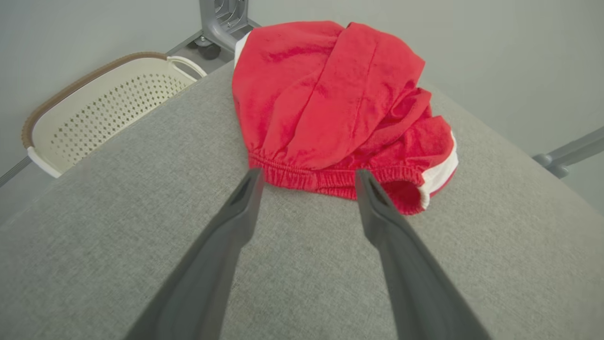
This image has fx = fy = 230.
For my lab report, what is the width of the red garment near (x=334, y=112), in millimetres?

201 mm

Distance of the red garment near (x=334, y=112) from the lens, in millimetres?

195 mm

